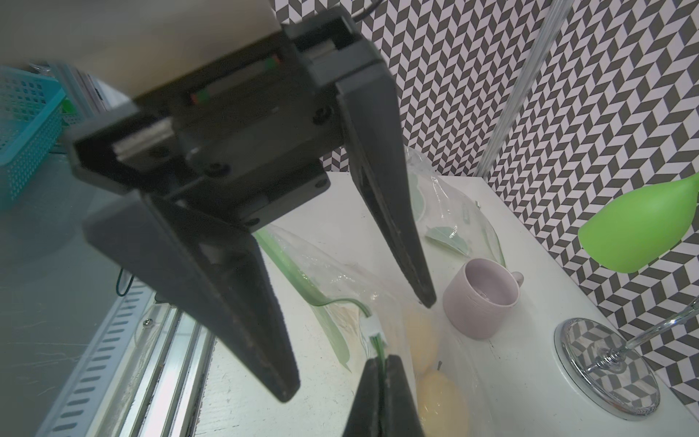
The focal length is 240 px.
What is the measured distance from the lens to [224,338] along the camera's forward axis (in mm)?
77

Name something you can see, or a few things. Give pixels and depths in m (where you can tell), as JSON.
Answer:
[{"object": "small hard white slider", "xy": [372, 326]}, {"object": "white desk", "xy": [521, 363], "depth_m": 0.400}, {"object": "clear crinkly zip-top plastic bag", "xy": [332, 279]}]

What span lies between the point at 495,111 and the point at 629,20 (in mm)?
296

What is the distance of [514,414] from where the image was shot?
34.2 cm

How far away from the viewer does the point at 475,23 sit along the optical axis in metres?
0.58

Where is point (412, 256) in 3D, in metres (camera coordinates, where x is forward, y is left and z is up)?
(0.099, -0.021, -0.012)

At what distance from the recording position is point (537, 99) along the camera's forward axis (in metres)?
0.65

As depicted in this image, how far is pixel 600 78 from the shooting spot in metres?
0.51

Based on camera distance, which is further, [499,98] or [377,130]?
[499,98]

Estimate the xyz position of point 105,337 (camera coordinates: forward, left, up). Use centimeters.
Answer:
(31.8, 33.2, -13.6)

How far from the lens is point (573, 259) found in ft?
1.86

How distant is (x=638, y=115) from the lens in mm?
448

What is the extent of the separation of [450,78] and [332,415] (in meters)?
0.74

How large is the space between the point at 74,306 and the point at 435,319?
53.1 centimetres

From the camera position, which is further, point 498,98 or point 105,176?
point 498,98

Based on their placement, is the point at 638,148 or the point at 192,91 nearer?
the point at 192,91

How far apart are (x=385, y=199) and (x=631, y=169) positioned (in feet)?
2.05

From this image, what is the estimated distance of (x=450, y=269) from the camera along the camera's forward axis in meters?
0.52
